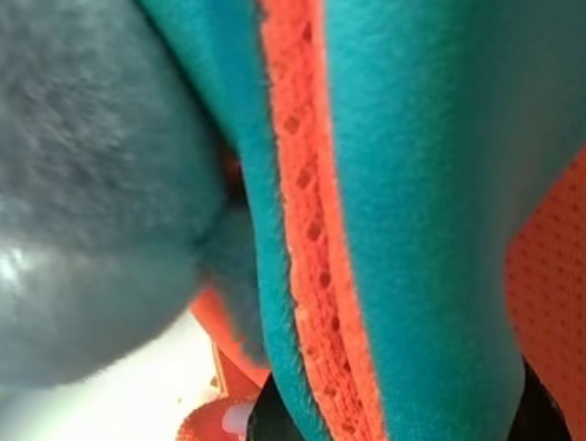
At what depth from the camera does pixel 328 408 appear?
0.229 feet

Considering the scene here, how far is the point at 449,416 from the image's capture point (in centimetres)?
6.6

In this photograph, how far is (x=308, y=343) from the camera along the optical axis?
0.223 feet

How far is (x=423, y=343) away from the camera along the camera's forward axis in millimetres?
63

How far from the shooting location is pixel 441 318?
62mm

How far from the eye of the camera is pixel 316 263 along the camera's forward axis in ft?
0.211

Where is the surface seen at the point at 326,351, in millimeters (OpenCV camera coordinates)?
(3, 14, 67)

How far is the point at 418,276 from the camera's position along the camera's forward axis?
0.060 m

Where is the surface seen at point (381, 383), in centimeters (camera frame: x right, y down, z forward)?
(0.9, 1.7, 6.6)

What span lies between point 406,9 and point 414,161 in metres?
0.012

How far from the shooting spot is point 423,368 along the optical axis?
6.4cm

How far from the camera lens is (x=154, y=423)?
0.285 meters

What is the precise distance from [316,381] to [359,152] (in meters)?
0.026

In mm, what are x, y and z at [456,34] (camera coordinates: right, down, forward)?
(13, -15, 53)
